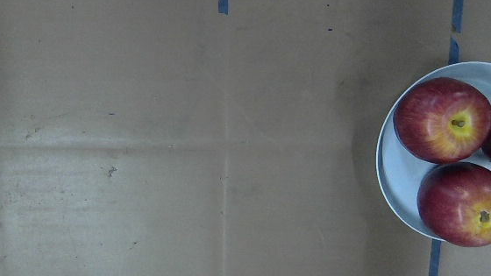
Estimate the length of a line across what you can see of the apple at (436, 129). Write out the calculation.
Actual span ≈ 7.5 cm
Opposite edges: (420, 158), (463, 82)
Apparent span = √((463 - 420)² + (158 - 82)²) = 87 px
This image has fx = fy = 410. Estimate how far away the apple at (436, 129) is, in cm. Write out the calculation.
Distance from the camera = focal length · actual span / apparent span = 410 · 7.5 / 87 = 35.3 cm
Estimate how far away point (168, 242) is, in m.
0.442
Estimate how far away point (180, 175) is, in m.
0.432
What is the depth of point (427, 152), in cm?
36.9
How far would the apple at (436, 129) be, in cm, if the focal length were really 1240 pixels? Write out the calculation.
Distance from the camera = focal length · actual span / apparent span = 1240 · 7.5 / 87 = 106.9 cm
